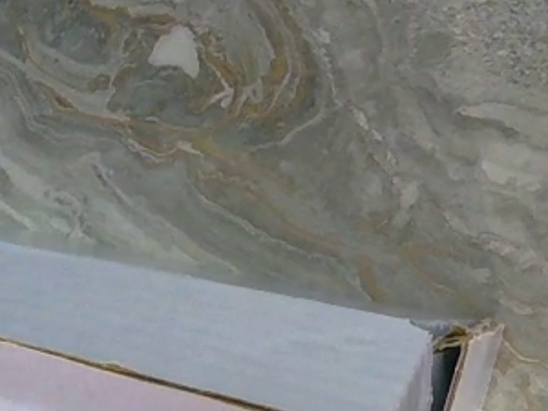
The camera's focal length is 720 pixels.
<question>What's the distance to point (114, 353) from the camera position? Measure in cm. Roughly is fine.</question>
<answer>11 centimeters</answer>
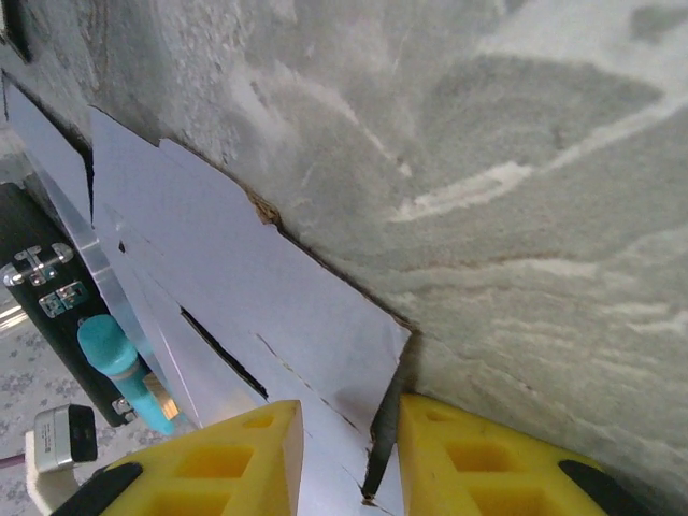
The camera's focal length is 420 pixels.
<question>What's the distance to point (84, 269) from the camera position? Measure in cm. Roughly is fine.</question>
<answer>44 centimeters</answer>
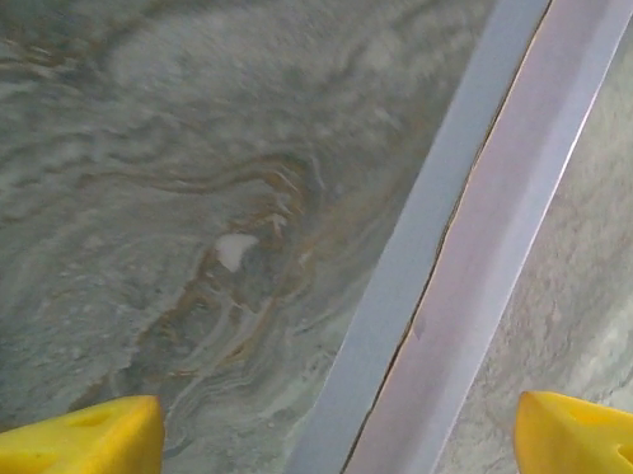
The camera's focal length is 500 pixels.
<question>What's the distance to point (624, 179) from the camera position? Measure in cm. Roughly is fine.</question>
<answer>25 centimeters</answer>
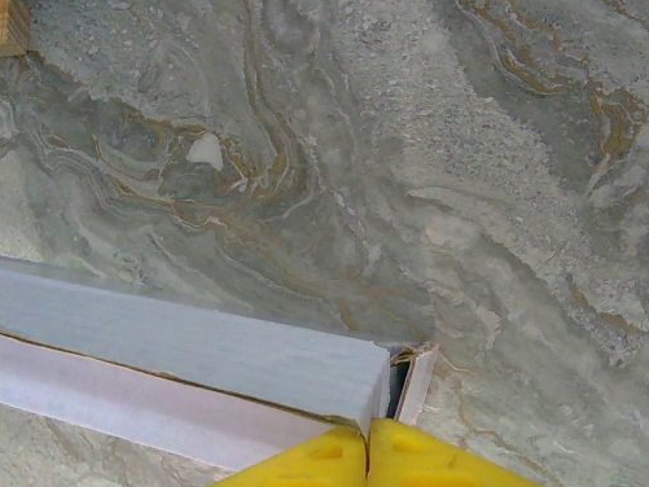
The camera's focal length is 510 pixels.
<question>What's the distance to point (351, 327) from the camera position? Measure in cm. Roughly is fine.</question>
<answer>24 centimeters</answer>
